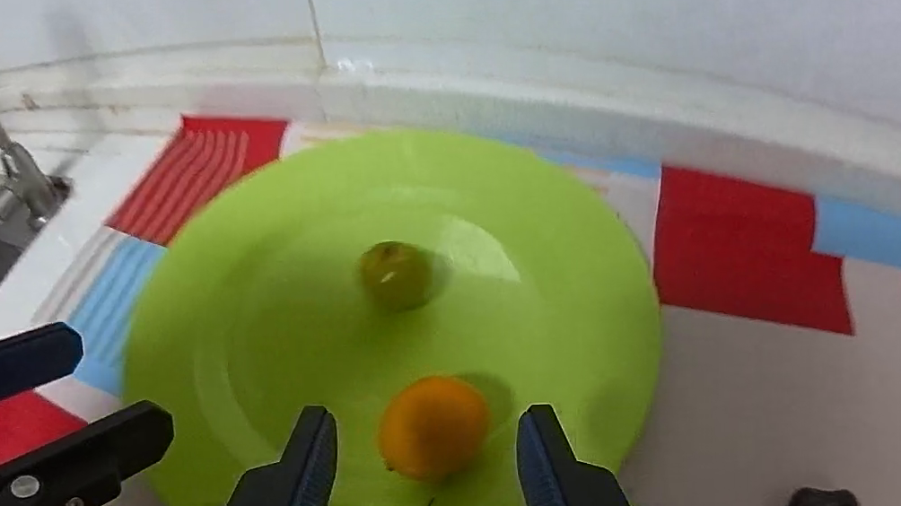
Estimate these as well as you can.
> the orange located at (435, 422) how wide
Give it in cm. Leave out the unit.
3.2
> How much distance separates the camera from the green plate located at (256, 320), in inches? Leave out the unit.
9.2
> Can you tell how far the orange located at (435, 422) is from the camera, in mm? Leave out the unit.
168
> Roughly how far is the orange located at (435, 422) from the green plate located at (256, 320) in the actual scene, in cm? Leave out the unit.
10.5
